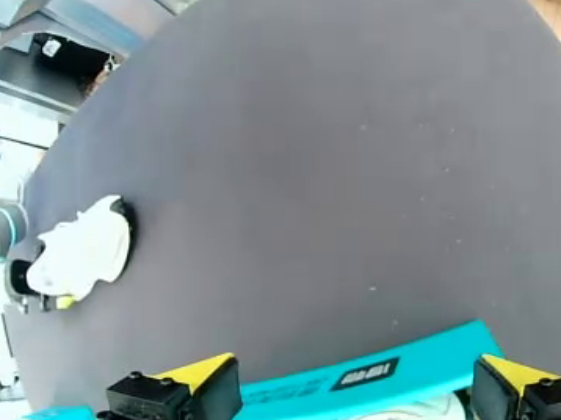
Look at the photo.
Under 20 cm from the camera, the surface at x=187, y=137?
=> No
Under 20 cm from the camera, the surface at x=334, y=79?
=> No
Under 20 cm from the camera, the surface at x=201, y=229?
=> No
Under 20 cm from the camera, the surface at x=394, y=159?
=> No
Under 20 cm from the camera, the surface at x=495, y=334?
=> No
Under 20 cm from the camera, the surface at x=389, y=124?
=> No
